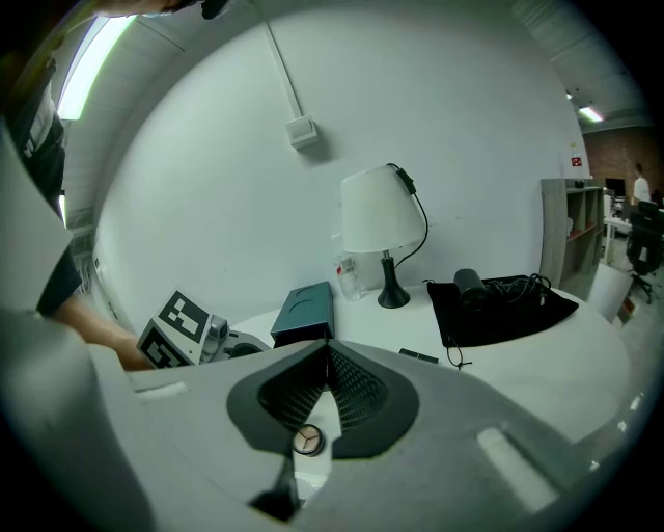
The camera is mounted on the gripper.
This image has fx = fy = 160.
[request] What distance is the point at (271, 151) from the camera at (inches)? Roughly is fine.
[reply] 18 in
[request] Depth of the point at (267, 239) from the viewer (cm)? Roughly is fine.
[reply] 55 cm
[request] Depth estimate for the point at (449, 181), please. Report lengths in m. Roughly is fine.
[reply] 0.41 m
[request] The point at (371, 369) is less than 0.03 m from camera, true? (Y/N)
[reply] N
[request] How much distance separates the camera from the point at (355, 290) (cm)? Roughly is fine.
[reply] 51 cm
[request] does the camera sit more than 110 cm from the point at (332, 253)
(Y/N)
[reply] N
